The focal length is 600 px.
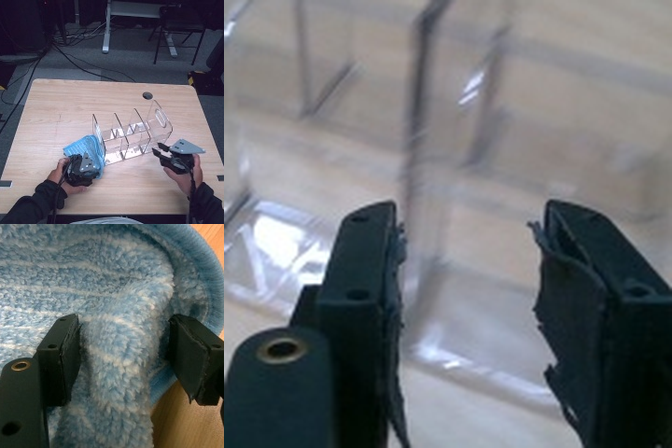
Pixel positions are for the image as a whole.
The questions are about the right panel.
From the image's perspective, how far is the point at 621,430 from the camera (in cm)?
7.8

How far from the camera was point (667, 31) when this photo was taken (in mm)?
365

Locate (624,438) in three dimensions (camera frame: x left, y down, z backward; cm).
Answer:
(-2.3, 2.8, -7.8)

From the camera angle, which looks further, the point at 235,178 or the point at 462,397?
the point at 235,178

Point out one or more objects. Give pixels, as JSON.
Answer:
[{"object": "divider", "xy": [433, 85]}]

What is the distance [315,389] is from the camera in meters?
0.06

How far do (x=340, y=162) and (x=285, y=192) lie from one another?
0.096ft

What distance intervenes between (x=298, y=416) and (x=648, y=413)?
4.5cm

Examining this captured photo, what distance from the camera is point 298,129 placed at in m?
0.27

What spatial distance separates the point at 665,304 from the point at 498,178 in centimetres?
19.3

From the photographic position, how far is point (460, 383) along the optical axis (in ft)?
0.64

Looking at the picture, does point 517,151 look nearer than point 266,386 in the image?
No

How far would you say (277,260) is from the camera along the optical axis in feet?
0.72

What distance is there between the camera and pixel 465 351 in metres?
0.20

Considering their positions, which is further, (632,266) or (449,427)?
(449,427)

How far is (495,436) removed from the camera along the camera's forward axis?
18.5cm

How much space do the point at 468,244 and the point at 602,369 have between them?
159 millimetres

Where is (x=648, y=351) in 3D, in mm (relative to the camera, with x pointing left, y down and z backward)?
(-25, 16, -75)
